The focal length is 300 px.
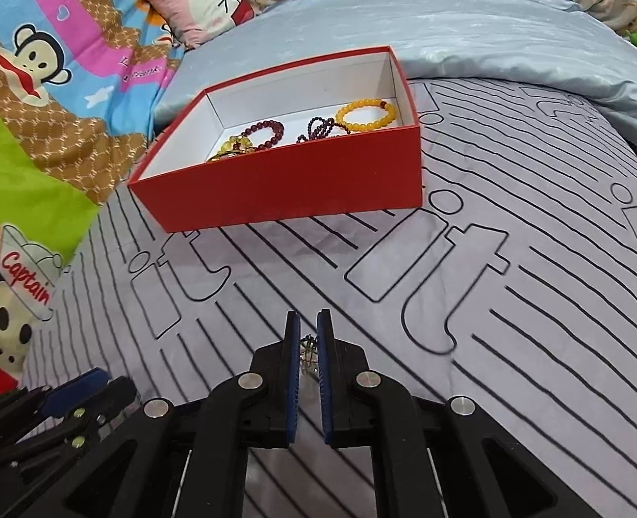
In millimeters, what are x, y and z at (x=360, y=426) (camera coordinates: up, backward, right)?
(-41, -66, 10)

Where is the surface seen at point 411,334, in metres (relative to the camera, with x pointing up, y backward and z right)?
(-0.042, -0.159, 0.051)

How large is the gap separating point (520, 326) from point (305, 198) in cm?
16.3

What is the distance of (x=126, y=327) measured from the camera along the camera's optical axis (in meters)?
0.210

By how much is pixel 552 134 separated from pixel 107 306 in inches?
17.95

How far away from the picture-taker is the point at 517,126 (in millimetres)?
232

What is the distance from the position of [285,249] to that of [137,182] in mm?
134

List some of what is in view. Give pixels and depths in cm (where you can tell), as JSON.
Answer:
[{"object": "pale blue quilt", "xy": [478, 30], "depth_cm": 34.7}, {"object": "red box", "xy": [287, 184], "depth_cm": 20.1}, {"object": "yellow bead bracelet", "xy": [366, 115]}]

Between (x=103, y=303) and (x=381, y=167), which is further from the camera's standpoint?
(x=103, y=303)

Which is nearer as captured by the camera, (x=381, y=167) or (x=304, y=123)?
(x=381, y=167)

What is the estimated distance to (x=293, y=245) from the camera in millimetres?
215

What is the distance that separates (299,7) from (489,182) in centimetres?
90.8

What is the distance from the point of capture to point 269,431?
0.065 metres

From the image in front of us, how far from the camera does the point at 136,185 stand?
0.211 m

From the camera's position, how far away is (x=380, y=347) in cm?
16.0

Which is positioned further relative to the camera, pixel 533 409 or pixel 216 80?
pixel 216 80

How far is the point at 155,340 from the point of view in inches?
7.75

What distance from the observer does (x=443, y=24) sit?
38.1 centimetres
